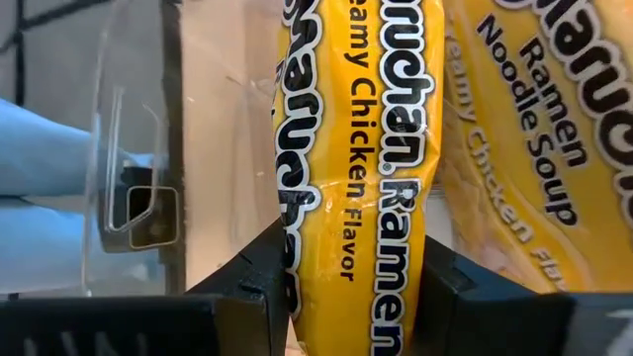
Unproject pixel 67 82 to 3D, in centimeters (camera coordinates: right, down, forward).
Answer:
(-122.4, -47.6, 157.3)

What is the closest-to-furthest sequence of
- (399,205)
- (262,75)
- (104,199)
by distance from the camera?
1. (399,205)
2. (104,199)
3. (262,75)

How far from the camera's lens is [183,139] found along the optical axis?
0.870 feet

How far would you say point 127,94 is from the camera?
0.939 feet

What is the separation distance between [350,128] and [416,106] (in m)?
0.015

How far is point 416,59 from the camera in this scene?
0.071 metres

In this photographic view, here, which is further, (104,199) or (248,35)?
(248,35)

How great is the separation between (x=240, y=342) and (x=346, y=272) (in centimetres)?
3.5

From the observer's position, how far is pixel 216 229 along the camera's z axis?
25.0 centimetres

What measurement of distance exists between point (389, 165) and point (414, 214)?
1.2 centimetres

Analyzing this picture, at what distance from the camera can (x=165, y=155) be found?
0.878 feet

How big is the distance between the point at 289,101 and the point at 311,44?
0.045 feet

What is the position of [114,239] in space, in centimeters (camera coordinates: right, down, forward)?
(-13.1, 4.0, 20.8)

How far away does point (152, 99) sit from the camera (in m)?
0.278

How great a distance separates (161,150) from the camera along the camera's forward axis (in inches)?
10.60

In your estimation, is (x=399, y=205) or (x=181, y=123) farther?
(x=181, y=123)

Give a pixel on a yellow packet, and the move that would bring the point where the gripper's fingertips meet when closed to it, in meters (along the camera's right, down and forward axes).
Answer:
(357,188), offset (-0.001, -0.016, -0.036)

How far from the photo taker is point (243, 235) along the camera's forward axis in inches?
9.54
